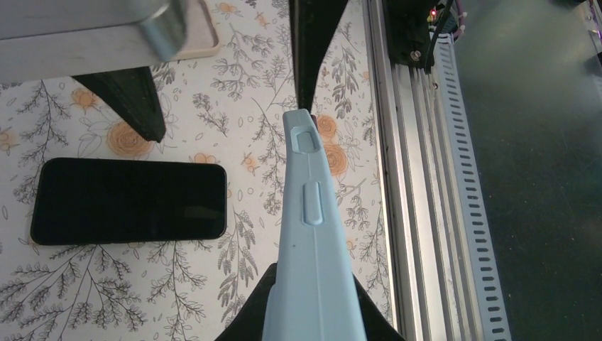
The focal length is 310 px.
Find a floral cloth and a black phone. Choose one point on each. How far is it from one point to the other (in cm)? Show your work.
Floral cloth: pixel (151, 290), depth ≈ 25.3 cm
Black phone: pixel (107, 200), depth ≈ 25.6 cm
Offset in the image plane ≈ 8.4 cm
Depth offset = 25.6 - 25.3 = 0.3 cm
Total distance = √(offset in the image plane² + depth offset²) = √(8.4² + 0.3²) = 8.4 cm
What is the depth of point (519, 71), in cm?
51.2
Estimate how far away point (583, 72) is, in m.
0.574
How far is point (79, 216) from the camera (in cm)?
24.5
